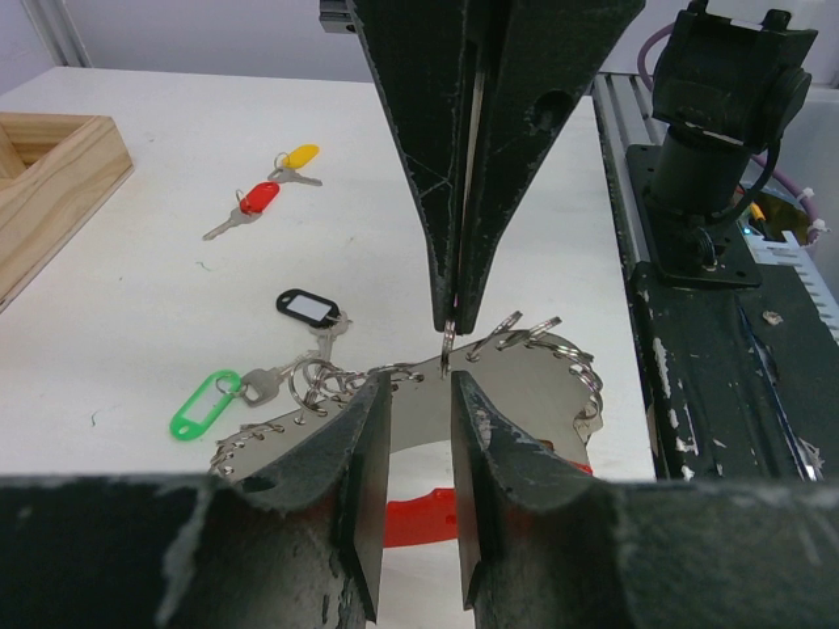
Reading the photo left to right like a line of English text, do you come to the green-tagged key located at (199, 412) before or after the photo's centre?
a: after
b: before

b: before

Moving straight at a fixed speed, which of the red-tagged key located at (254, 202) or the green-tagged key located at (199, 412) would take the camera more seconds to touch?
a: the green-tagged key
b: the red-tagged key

b: the red-tagged key

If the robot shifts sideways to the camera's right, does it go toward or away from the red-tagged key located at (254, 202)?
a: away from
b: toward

a: away from

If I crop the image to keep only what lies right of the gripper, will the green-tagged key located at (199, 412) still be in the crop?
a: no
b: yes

a: no

